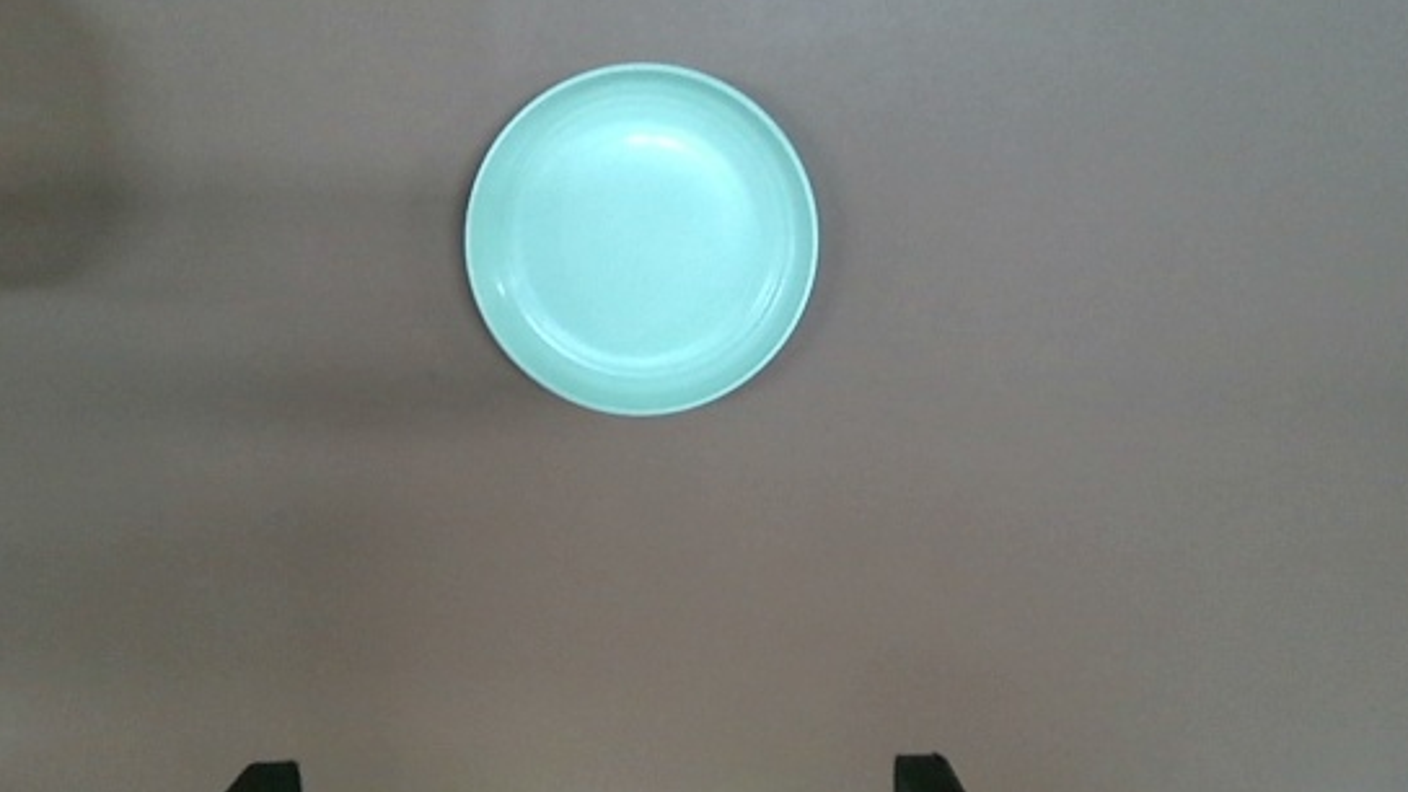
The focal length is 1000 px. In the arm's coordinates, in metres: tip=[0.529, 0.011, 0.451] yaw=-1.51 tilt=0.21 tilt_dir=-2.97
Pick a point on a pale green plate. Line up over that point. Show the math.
Pale green plate: at (640, 226)
Spot straight below the gripper: (638, 244)
Gap right in the image ≈ 0.002 m
Gap up in the image ≈ 0.010 m
Image right, in the arm's axes = (cos(yaw), sin(yaw)) = (cos(-1.51), sin(-1.51)) = (0.061, -0.998)
Image up, in the arm's axes = (-sin(yaw), cos(yaw)) = (0.998, 0.061)
Move = gap right × image right + gap up × image up = 0.002 × (0.061, -0.998) + 0.010 × (0.998, 0.061) = (0.010, -0.001) m
Target = tip + move = (0.529, 0.011) + (0.010, -0.001) = (0.539, 0.010) m
Length of the move = √(0.010² + (-0.001)²) = 0.010 m
Already lined up (within 0.02 m)? 0.010 < 0.02, so yes
